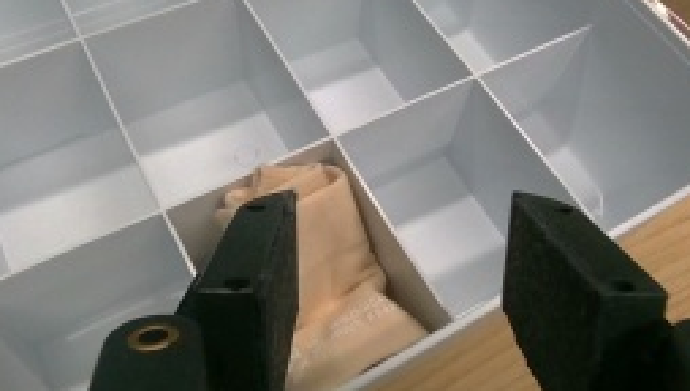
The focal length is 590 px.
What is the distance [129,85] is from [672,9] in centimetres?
29.0

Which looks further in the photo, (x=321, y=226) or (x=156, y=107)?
(x=156, y=107)

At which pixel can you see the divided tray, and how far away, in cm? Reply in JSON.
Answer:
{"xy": [645, 85], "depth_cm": 22.7}

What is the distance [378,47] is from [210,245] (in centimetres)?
12.8

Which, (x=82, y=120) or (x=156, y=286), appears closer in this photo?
(x=156, y=286)

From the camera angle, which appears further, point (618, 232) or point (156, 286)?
point (156, 286)

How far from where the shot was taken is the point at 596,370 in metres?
0.07

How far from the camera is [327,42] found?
0.948ft

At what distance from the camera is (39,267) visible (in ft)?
0.57

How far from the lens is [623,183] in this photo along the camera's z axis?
0.25m

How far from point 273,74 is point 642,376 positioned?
0.19 m

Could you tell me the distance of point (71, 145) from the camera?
254mm

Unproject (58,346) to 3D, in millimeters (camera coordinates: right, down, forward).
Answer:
(-105, 55, 214)

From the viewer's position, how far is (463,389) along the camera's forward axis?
222 millimetres

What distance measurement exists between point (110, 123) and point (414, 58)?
5.30 inches

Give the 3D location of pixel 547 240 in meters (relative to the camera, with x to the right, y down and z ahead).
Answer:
(0.029, 0.007, 0.085)

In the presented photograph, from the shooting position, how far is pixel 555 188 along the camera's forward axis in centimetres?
20.5

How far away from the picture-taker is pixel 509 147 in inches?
8.71

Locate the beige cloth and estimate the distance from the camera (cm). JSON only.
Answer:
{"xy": [327, 275], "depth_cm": 19.8}
